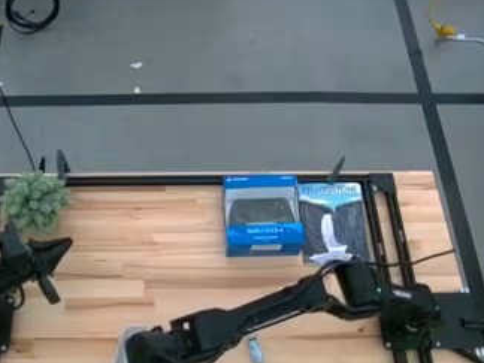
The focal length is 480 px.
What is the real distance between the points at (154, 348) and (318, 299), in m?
0.269
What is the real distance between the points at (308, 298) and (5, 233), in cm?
53.1
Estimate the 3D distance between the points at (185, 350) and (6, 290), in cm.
35.6
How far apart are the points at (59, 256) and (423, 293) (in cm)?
69.9
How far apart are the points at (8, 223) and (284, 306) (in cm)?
54.6
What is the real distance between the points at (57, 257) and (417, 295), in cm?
68.4
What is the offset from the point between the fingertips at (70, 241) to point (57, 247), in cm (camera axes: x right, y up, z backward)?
-2.5, -1.2, 0.5
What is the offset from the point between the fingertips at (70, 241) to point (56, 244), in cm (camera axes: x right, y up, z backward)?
-2.5, -0.6, 1.5
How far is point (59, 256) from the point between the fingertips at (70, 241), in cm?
3.8
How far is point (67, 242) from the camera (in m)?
0.924
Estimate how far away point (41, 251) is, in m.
0.915
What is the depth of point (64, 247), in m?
0.917
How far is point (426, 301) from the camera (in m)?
0.895
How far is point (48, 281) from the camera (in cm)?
85.4
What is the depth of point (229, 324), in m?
0.754
